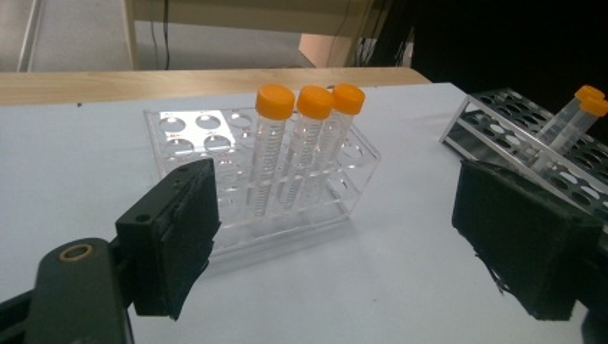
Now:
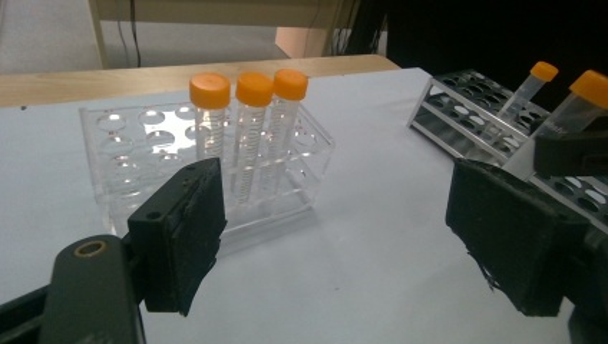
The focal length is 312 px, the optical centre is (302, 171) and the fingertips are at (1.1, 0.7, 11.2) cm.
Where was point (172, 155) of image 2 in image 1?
[228, 160]
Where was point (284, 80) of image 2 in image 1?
[343, 95]
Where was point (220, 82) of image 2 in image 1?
[285, 94]
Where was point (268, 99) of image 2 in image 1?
[328, 113]
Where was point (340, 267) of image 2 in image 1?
[377, 278]
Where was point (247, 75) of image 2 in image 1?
[309, 88]
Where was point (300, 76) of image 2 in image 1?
[358, 92]
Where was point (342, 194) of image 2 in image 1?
[378, 206]
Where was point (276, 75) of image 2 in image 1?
[335, 89]
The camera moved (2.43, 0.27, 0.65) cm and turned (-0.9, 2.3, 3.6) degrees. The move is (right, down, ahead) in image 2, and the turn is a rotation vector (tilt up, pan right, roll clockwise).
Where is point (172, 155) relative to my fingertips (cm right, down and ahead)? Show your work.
Same point in image 1: (228, 160)
Lens distortion: small
With the camera's turn undone = (228, 160) rotated by (0.9, -2.3, -3.6) degrees = (214, 160)
Shift in x = 214 − 172 = 42 px
Pixels from centre = 214 − 302 = -88 px
Depth = (focal length × move right − pixels from centre × move ahead) ÷ shift = (312 × 2.43 − (-88) × 0.65) ÷ 42 = (758.16 − (-57.2)) ÷ 42 = 815.36 ÷ 42 = 19.4 cm
Right of the camera = (x − centre x) × depth ÷ focal length = (172 − 302) × 19.4 ÷ 312 = -8.1 cm
Down from the camera = (y − centre y) × depth ÷ focal length = (155 − 171) × 19.4 ÷ 312 = -1.0 cm
Offset = (right, down, depth) − fingertips = (-8.1, -1.0, 19.4) − (1.1, 0.7, 11.2) = (-9.2, -1.7, 8.2) cm
Between the fingers? no
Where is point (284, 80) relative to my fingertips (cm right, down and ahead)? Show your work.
Same point in image 1: (343, 95)
Lens distortion: small
With the camera's turn undone = (343, 95) rotated by (0.9, -2.3, -3.6) degrees = (325, 88)
Shift in x = 325 − 284 = 41 px
Pixels from centre = 325 − 302 = 23 px
Depth = (focal length × move right − pixels from centre × move ahead) ÷ shift = (312 × 2.43 − 23 × 0.65) ÷ 41 = (758.16 − 14.95) ÷ 41 = 743.21 ÷ 41 = 18.1 cm
Right of the camera = (x − centre x) × depth ÷ focal length = (284 − 302) × 18.1 ÷ 312 = -1.0 cm
Down from the camera = (y − centre y) × depth ÷ focal length = (80 − 171) × 18.1 ÷ 312 = -5.3 cm
Offset = (right, down, depth) − fingertips = (-1.0, -5.3, 18.1) − (1.1, 0.7, 11.2) = (-2.1, -6.0, 6.9) cm
Between the fingers? no
